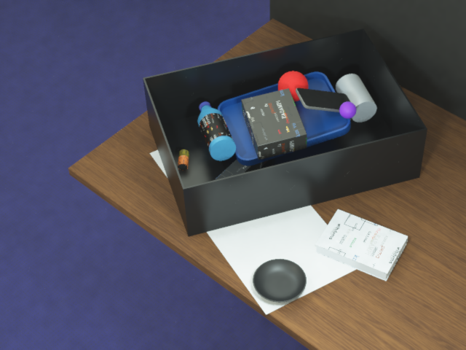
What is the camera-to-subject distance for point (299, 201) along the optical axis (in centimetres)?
232.1

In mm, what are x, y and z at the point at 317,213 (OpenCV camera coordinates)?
(204, 93, 2326)

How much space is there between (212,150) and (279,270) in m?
0.35

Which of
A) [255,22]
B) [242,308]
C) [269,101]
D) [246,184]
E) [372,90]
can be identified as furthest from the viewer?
[255,22]

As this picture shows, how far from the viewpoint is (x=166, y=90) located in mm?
2475

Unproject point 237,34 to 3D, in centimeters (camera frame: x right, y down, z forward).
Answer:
(2.1, -62.3, 425.7)

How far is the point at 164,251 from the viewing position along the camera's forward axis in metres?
3.44

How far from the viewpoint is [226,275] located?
2208 mm

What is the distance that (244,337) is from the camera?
10.431 feet

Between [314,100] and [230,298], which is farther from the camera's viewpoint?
[230,298]

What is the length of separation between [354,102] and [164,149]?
0.51 m

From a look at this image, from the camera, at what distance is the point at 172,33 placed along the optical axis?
428.0 centimetres

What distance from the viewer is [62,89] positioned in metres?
4.05

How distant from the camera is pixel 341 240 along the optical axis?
7.318 ft

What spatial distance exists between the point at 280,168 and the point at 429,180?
41.7 centimetres

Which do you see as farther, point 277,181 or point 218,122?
point 218,122

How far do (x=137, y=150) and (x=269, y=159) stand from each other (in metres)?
0.36
